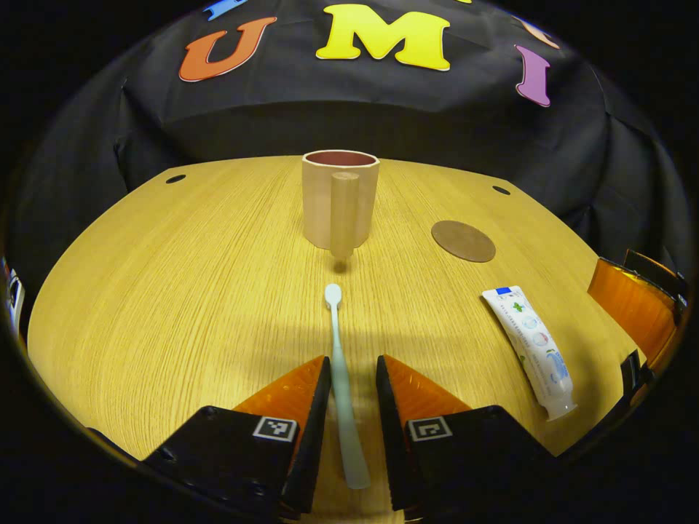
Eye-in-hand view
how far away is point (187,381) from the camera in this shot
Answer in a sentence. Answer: Point (187,381) appears at a camera distance of 11.7 centimetres.
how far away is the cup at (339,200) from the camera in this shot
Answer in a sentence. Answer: The cup at (339,200) appears at a camera distance of 16.6 centimetres.
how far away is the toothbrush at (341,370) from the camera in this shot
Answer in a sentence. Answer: The toothbrush at (341,370) appears at a camera distance of 13.6 centimetres.
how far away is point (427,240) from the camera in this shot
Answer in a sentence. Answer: Point (427,240) appears at a camera distance of 26.5 centimetres.
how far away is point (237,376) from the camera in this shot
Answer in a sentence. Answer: Point (237,376) appears at a camera distance of 13.0 centimetres.
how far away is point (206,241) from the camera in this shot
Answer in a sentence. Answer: Point (206,241) appears at a camera distance of 23.8 centimetres.
